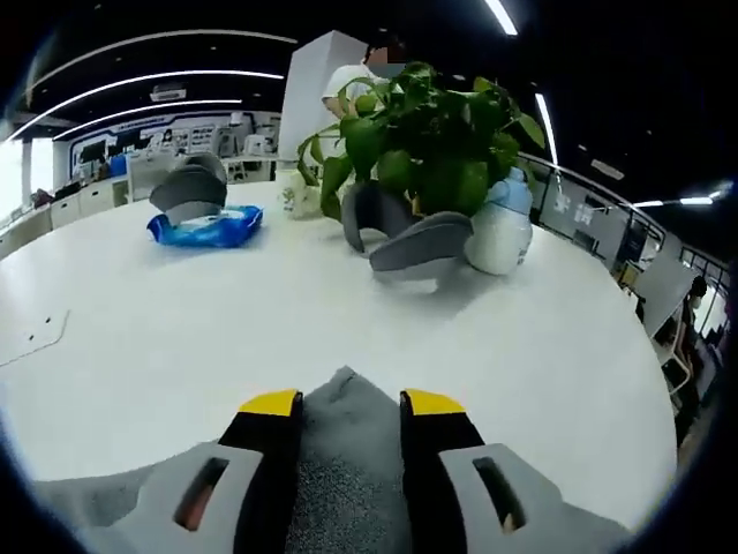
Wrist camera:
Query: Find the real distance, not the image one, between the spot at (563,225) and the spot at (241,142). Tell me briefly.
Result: 293.2 inches
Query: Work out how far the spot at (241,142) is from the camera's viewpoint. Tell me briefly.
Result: Somewhere near 103.2 inches.
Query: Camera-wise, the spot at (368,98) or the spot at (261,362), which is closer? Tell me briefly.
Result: That would be the spot at (261,362).
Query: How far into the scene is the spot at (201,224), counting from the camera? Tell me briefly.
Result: About 10.1 inches.
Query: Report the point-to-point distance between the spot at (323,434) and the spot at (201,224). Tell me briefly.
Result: That's roughly 11.1 inches.
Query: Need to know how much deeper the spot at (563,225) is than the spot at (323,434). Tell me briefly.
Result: The spot at (563,225) is 185.6 inches farther back.
